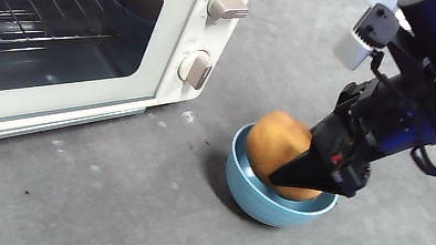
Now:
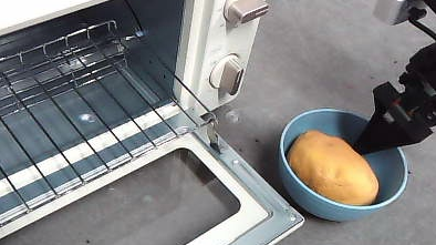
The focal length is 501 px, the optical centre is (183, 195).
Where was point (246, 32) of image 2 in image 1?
[221, 32]
